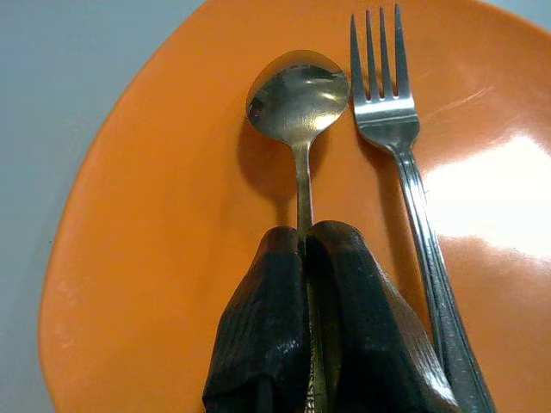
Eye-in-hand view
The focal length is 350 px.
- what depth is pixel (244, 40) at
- 15.9 cm
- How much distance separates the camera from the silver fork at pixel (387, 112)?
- 13.4 cm
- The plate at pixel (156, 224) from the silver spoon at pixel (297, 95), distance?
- 7.1 cm
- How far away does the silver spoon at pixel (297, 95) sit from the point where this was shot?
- 12.8 cm
